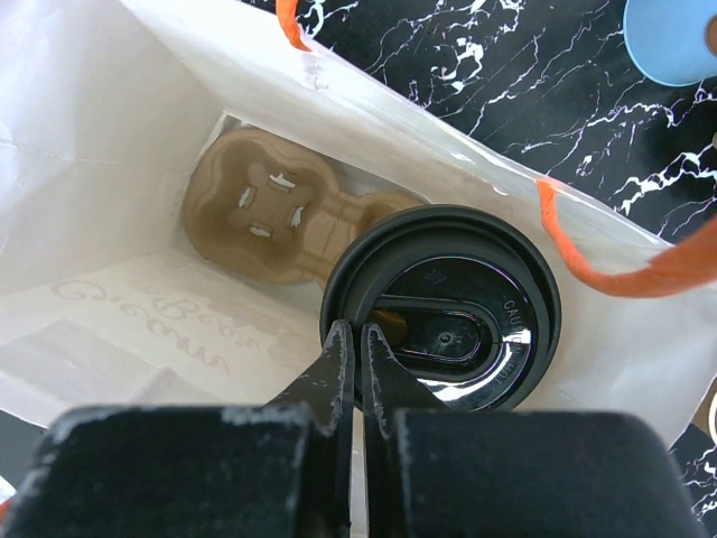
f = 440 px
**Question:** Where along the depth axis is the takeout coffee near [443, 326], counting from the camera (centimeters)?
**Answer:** around 15.5 cm

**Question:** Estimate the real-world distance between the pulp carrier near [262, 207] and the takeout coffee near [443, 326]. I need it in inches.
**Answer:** around 9.9 in

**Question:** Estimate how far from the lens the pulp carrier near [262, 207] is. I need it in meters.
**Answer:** around 0.367 m

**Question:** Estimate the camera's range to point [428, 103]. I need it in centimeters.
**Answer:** around 36.2 cm

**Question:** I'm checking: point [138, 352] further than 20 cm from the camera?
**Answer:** no

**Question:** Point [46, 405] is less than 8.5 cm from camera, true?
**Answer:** no

